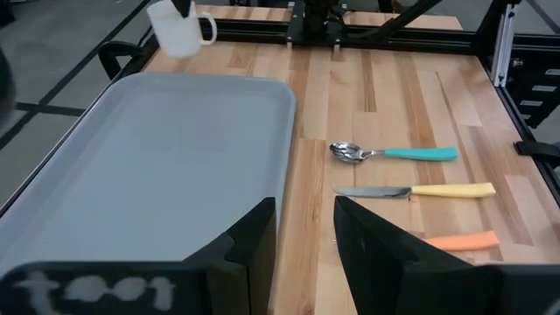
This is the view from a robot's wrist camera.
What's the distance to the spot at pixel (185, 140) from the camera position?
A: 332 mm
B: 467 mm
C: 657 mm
B
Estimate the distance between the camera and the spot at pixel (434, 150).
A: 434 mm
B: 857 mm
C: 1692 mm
A
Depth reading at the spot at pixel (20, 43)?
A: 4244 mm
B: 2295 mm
B
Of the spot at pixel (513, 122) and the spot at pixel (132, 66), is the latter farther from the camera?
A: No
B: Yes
B
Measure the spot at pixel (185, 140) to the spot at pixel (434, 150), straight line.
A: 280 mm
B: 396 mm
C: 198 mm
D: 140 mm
B
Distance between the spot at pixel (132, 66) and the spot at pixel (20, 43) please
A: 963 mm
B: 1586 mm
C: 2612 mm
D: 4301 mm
C
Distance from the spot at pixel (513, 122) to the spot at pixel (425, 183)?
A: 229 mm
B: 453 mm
A
